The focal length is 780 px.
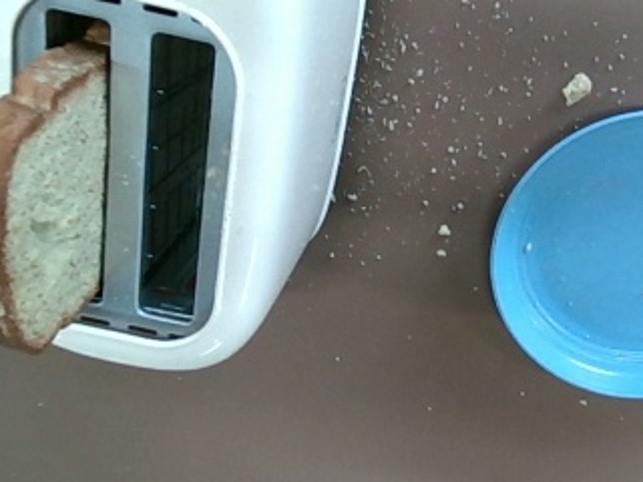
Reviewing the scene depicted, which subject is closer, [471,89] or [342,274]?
[471,89]

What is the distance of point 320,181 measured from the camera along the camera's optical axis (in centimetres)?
42.9

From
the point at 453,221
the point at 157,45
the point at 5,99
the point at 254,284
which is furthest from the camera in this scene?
the point at 453,221

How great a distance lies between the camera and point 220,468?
0.618 m

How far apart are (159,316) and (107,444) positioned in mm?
295

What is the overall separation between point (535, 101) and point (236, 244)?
0.211 meters

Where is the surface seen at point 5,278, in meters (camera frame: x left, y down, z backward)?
(0.107, 0.013, -0.290)

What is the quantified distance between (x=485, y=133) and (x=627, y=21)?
0.105m

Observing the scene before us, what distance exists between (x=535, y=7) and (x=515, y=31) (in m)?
0.018

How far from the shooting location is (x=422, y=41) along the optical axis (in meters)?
0.447

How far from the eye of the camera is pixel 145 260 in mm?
366

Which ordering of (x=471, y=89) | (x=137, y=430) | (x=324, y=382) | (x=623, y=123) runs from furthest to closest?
(x=137, y=430) → (x=324, y=382) → (x=471, y=89) → (x=623, y=123)

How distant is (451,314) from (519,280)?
0.056m

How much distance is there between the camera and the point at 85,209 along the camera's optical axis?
1.115ft

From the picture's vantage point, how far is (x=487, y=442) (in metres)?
0.561

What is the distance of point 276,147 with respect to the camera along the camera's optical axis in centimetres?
32.7

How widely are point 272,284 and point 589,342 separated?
243mm

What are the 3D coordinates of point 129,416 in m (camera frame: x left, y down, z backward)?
(0.139, 0.130, -0.612)

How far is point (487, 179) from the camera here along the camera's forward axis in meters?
0.475

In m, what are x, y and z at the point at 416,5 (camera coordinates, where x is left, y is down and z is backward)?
(-0.055, -0.135, -0.440)

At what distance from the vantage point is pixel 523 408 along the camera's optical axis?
21.33 inches

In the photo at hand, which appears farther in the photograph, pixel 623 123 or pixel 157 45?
pixel 623 123
